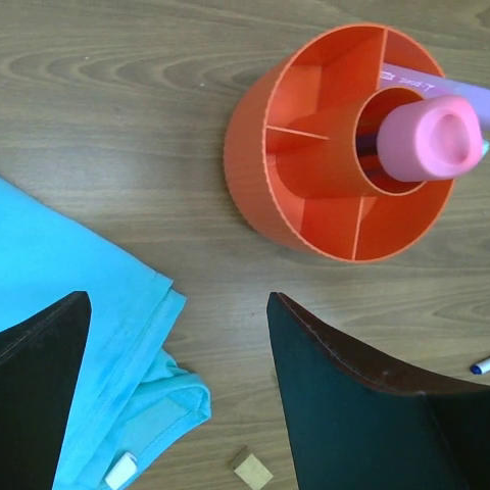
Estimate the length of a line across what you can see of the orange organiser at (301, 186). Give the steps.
True span ≈ 14.6 cm
Edge pixels: (326, 33), (346, 261)
Apparent span = √((346 − 326)² + (261 − 33)²) = 229 px
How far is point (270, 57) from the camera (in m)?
0.330
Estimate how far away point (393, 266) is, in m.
0.374
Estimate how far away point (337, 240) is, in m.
0.278
